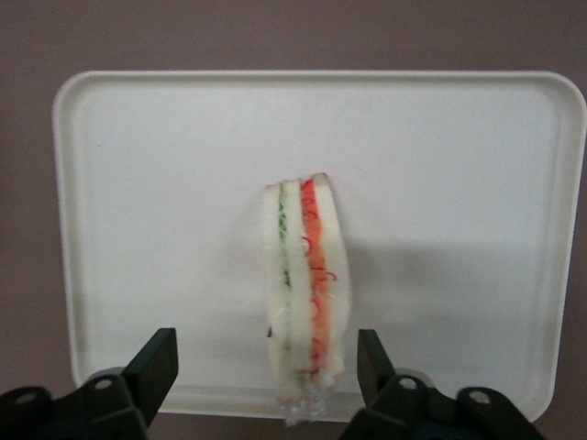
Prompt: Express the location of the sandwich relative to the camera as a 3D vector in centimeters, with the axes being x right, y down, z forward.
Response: 0.6, 4.0, 20.5

